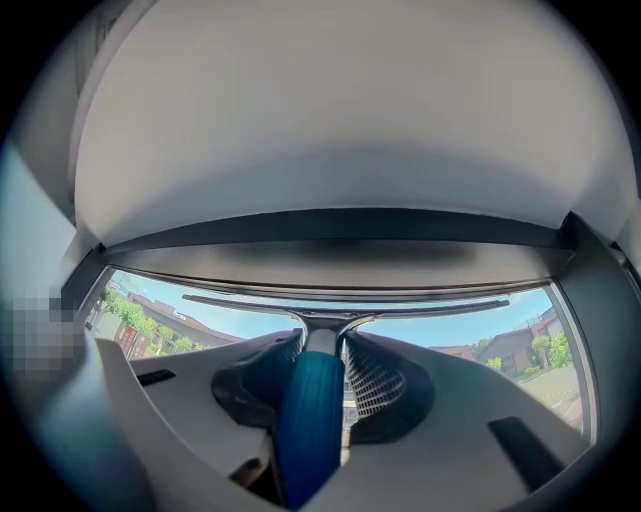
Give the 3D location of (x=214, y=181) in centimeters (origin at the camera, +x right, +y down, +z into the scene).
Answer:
(-11.4, -8.0, 12.5)

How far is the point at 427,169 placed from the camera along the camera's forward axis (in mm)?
99

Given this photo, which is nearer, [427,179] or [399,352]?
[399,352]

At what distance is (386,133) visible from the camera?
0.085m

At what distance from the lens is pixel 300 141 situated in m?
0.096

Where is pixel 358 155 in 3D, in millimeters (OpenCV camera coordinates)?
(25, -80, 101)

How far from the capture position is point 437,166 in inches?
3.73

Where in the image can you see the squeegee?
(306, 409)

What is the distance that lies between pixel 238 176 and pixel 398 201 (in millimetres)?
154

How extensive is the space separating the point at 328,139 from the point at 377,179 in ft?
0.166

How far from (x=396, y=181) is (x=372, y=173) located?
2.2 cm

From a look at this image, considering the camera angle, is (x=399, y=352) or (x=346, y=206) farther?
(x=346, y=206)

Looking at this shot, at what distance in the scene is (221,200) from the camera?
143 mm

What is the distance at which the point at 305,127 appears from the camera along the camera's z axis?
8.8cm

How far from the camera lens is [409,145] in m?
0.088

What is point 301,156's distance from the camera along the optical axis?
10.5 centimetres

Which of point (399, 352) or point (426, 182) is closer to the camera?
point (399, 352)

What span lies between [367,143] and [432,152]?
0.052 metres
